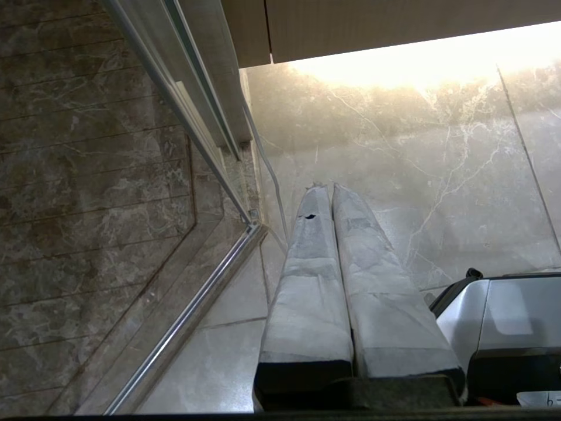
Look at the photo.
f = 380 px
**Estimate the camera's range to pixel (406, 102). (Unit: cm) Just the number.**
82.1

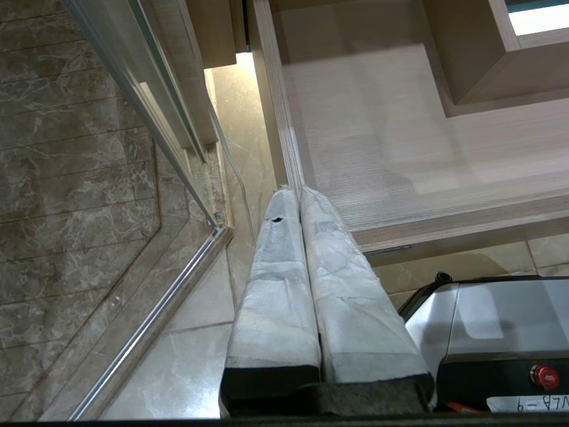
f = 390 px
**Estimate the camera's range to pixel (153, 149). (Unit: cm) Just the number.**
75.2

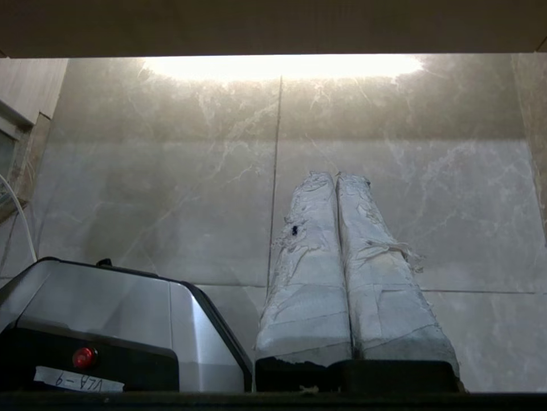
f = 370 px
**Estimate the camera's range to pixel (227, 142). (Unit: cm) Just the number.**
86.9

